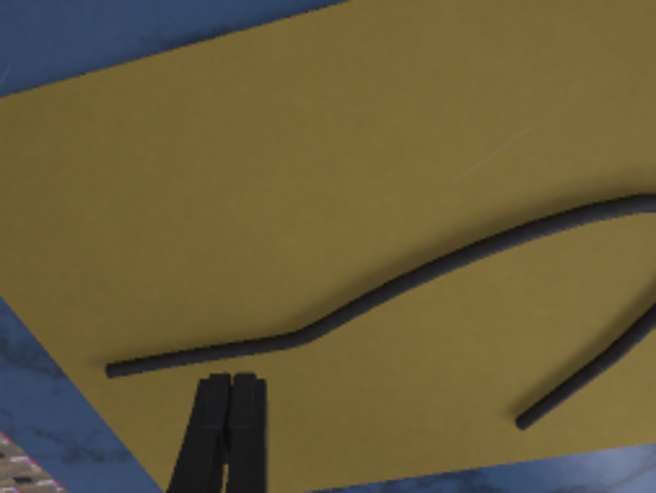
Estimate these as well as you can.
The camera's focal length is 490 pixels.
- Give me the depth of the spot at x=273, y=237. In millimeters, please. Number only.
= 174
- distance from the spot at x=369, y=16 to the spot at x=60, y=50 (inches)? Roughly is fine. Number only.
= 3
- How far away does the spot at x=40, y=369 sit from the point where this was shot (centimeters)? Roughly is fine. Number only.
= 21
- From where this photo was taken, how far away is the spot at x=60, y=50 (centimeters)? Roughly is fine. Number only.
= 13
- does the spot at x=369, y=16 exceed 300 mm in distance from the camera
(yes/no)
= No.
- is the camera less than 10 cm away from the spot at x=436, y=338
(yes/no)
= No.
